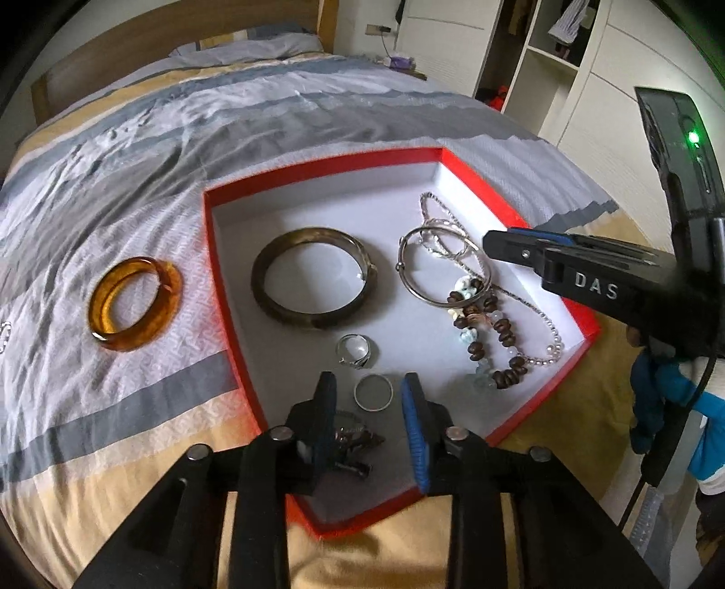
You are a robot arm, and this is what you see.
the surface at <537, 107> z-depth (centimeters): 106.9
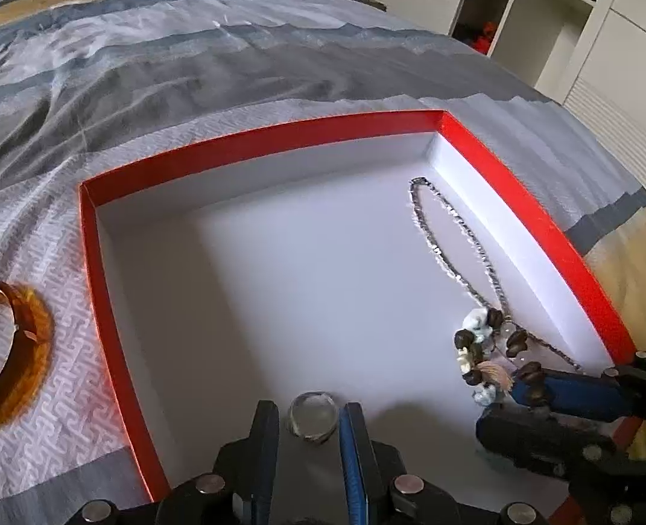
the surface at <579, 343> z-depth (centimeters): 16.7
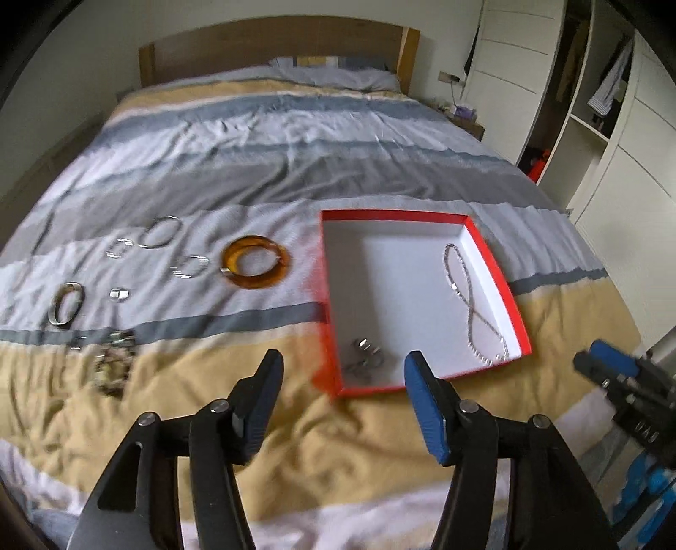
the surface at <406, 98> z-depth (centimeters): 105.9
